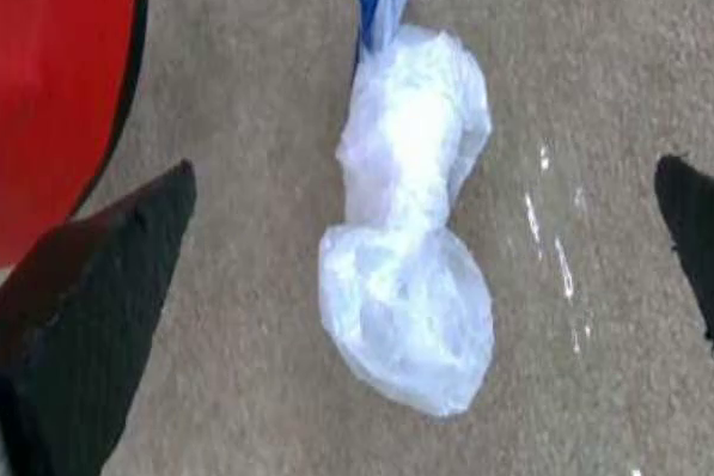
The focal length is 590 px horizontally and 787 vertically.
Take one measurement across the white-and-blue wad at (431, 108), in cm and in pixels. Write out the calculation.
Actual size: about 6.1 cm
Edges: (348, 110), (490, 108)
Apparent size = sqrt((490 - 348)^2 + (110 - 108)^2) = 142 px
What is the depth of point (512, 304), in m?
0.258
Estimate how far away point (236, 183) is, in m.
0.318
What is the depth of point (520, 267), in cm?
25.9
